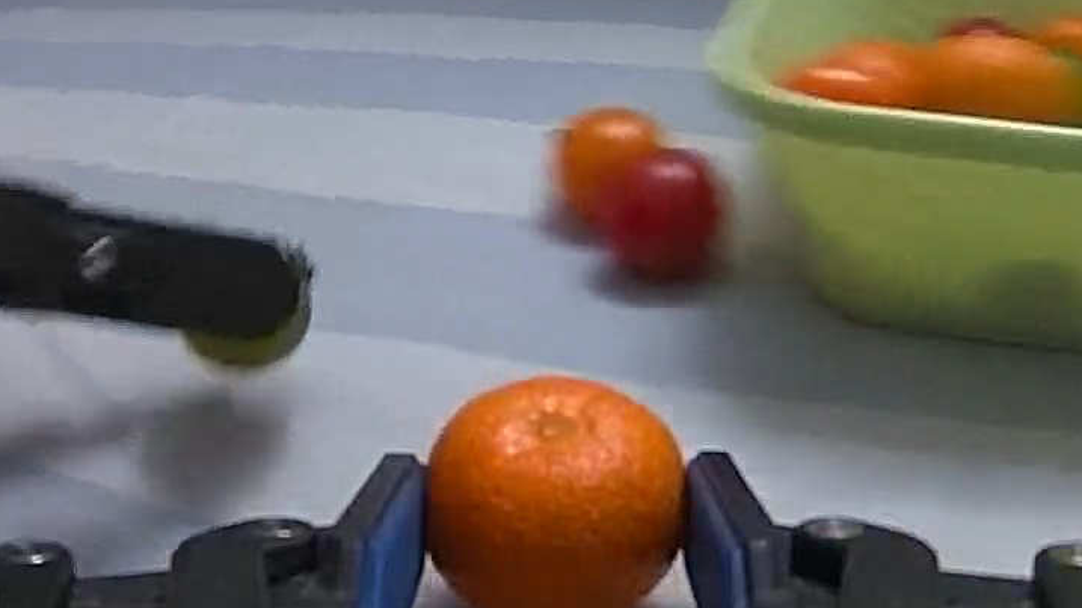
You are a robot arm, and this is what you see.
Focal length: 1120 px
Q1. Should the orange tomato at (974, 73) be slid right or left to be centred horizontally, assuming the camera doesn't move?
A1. left

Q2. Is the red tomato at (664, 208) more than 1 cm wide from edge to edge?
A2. yes

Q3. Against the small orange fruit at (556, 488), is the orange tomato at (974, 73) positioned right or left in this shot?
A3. right

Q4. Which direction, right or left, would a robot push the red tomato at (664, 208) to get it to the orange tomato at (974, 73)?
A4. right

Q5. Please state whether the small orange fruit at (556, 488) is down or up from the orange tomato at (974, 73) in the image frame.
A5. down

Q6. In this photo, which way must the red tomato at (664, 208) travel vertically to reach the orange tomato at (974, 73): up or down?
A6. up

